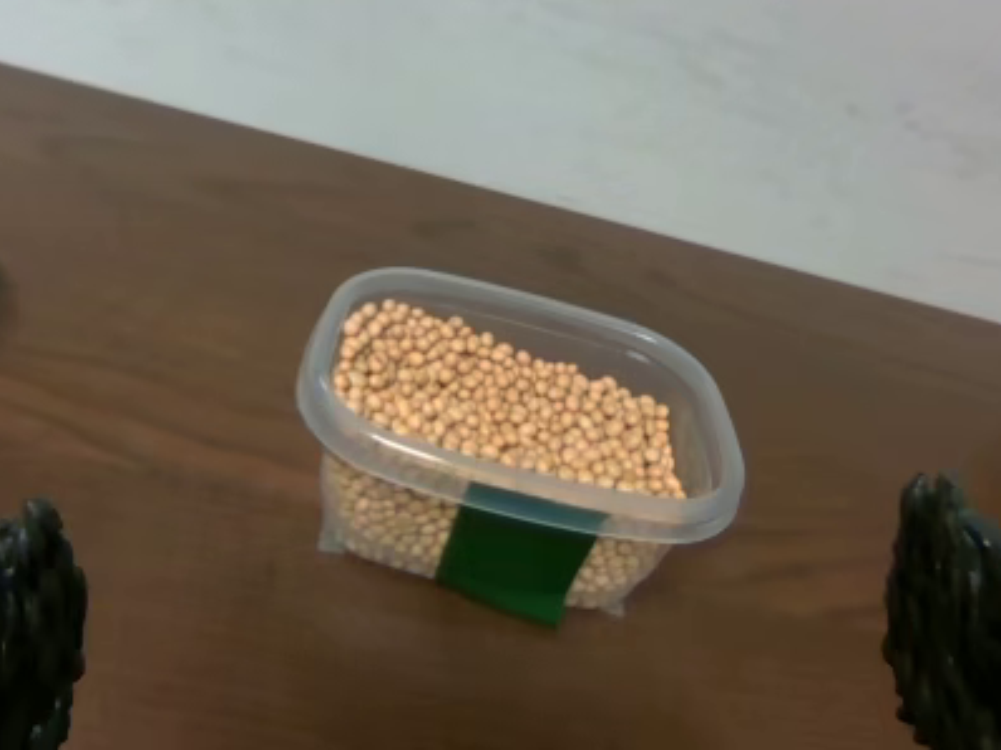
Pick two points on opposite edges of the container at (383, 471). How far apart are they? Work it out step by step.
True span ≈ 14.8 cm
Opposite edges: (298, 390), (737, 500)
Apparent span = √((737 − 298)² + (500 − 390)²) = 453 px
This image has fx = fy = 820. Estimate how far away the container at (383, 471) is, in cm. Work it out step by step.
Distance from the camera = focal length × true span ÷ apparent span = 820 × 14.8 ÷ 453 = 26.8 cm
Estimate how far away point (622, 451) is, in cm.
30.4
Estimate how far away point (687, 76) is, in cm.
58.4
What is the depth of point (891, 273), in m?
0.661
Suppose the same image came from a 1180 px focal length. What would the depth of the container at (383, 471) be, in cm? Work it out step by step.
Distance from the camera = focal length × true span ÷ apparent span = 1180 × 14.8 ÷ 453 = 38.6 cm
